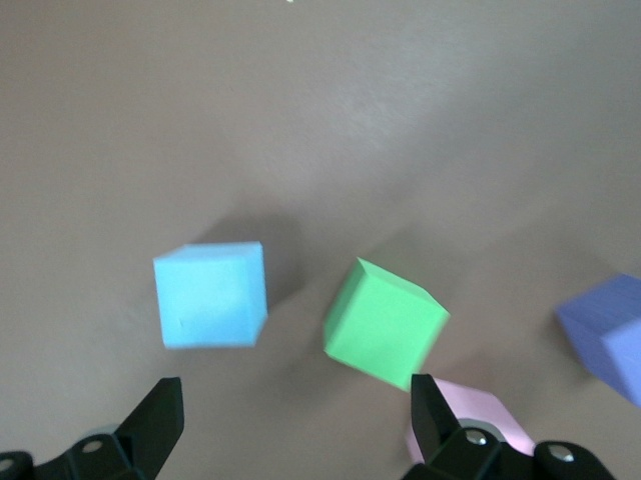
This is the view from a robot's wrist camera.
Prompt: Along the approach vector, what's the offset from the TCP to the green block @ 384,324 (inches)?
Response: 3.5 in

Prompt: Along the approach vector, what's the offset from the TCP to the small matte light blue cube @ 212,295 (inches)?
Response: 3.7 in

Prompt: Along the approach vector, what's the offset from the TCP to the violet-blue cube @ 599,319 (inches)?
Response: 4.3 in

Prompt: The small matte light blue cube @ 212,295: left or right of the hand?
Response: left

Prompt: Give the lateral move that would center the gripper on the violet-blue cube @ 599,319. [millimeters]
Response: right by 210 mm

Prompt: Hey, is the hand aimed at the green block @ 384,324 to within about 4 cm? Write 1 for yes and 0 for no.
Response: 0

